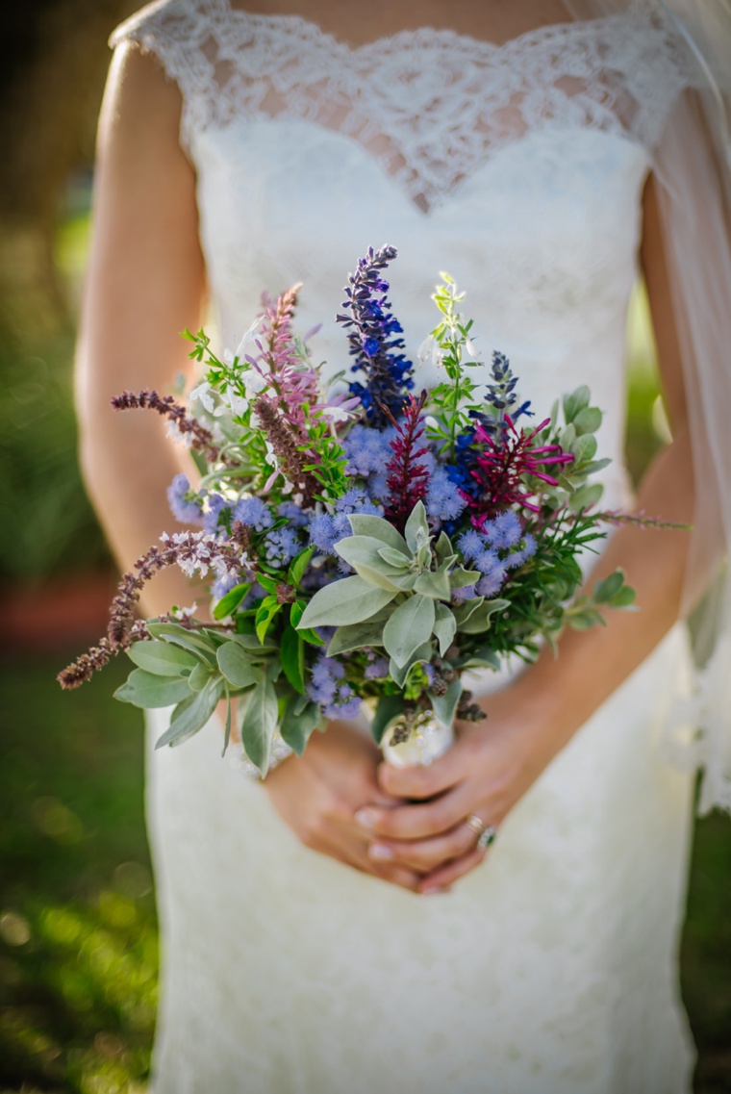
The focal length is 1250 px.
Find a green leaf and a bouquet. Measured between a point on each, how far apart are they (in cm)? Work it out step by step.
Green leaf: pixel (344, 603), depth ≈ 72.7 cm
Bouquet: pixel (362, 532), depth ≈ 72.4 cm
Difference in the image plane ≈ 4.2 cm
Depth difference = 72.7 − 72.4 = 0.3 cm
Total distance = √(difference in the image plane² + depth difference²) = √(4.2² + 0.3²) = 4.2 cm
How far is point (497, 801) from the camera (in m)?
0.977
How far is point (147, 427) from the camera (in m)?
1.089
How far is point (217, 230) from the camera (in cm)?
106.5
